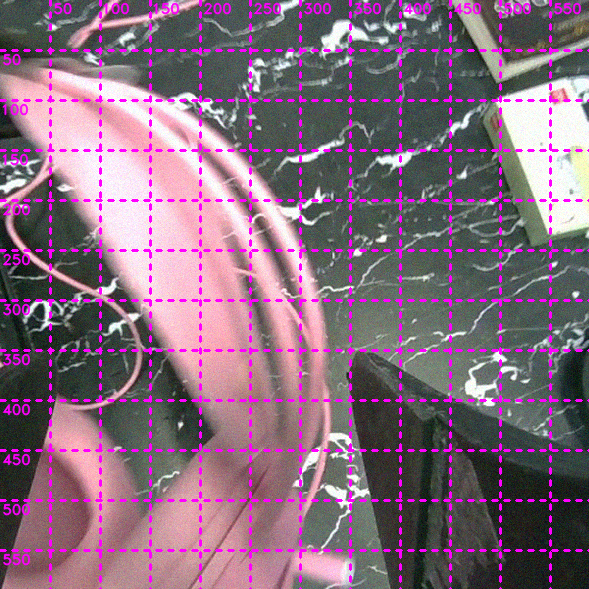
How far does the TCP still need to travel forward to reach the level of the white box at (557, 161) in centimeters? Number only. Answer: 23.5
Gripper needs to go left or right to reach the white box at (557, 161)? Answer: right
